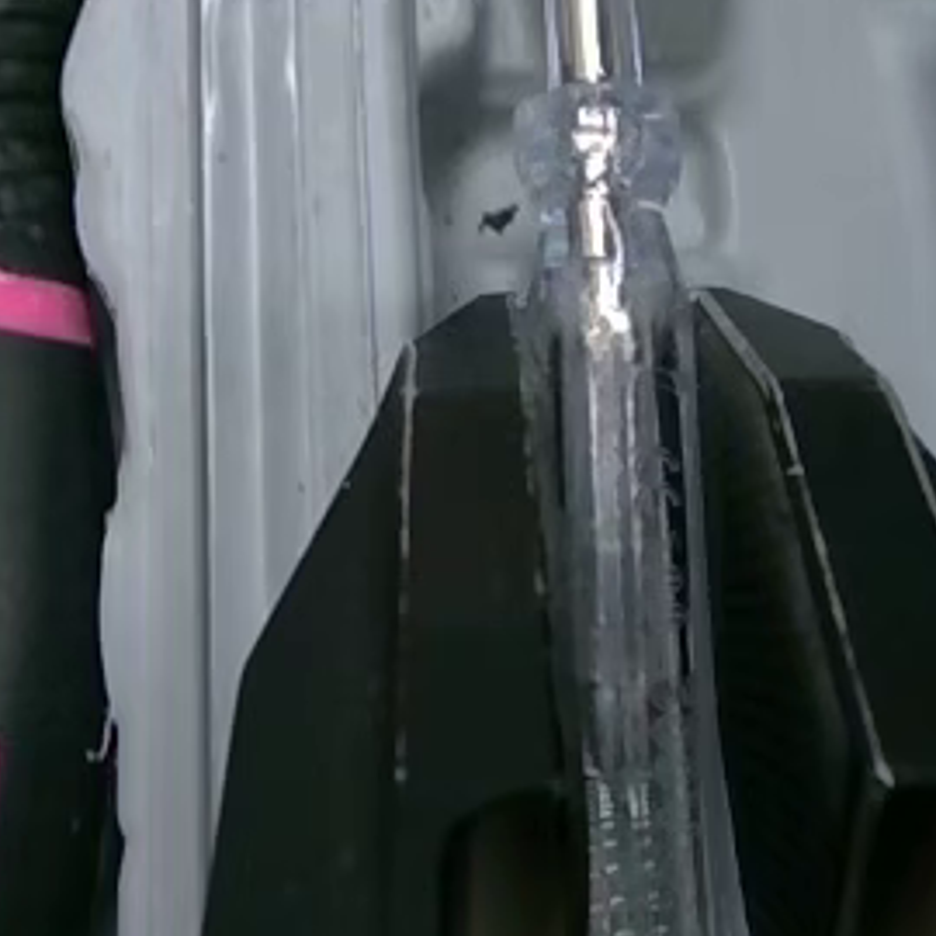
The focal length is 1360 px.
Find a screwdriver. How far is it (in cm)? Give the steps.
Location: (584, 105)
Opposite edges: (521, 293), (680, 277)
Size in pixels = √((680 - 521)² + (293 - 277)²) = 160 px
Actual size ≈ 1.2 cm
Depth = focal length × actual size / size in pixels = 1360 × 1.2 / 160 = 10.2 cm
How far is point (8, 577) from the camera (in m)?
0.097
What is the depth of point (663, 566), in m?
0.085
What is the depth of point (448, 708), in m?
0.060
